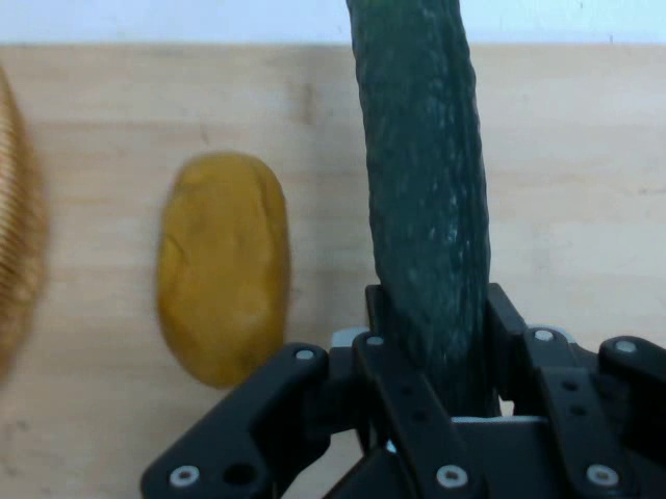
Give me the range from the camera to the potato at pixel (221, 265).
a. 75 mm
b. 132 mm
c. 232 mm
c

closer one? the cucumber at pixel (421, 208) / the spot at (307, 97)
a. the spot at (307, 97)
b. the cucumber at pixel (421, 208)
b

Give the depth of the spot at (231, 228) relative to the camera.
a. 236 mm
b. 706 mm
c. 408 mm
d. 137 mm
a

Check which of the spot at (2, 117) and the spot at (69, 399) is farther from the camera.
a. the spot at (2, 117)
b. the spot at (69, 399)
b

